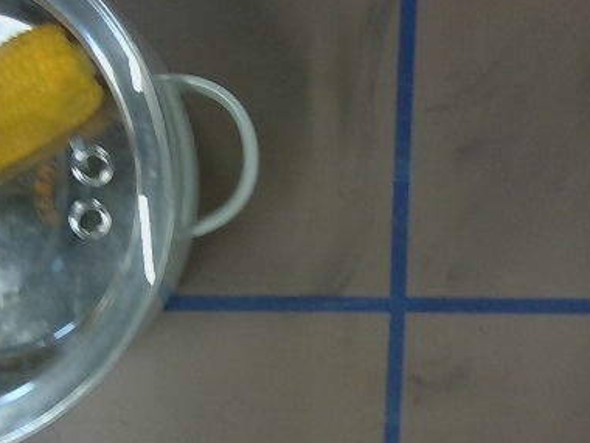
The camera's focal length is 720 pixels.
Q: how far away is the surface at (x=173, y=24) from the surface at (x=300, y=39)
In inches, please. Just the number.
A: 2.9
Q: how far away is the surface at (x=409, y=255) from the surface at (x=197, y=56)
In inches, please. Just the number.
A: 6.7
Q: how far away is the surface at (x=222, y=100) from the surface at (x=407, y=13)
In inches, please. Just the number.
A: 5.4
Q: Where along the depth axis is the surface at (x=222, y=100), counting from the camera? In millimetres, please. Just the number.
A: 350
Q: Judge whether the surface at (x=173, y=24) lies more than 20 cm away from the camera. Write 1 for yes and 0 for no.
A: 1
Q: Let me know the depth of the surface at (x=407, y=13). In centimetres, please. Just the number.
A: 42.4
